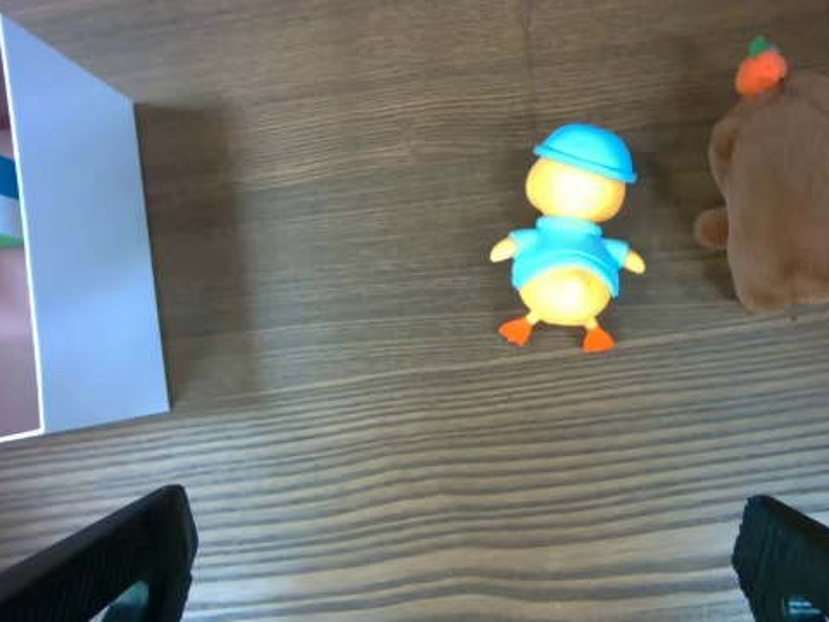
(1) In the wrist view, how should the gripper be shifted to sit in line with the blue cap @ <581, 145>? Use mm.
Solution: 50 mm right and 30 mm up to line up with the blue cap @ <581, 145>.
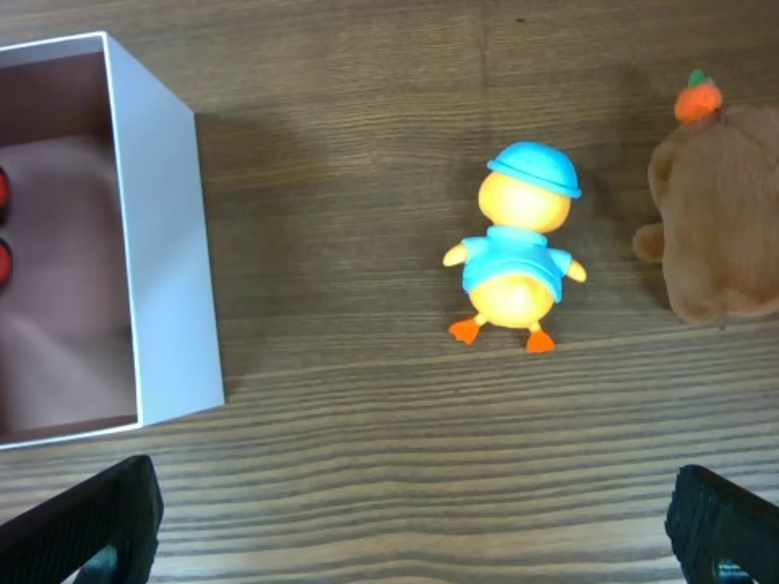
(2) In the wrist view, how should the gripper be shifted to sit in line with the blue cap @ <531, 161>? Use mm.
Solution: 56 mm right and 17 mm up to line up with the blue cap @ <531, 161>.
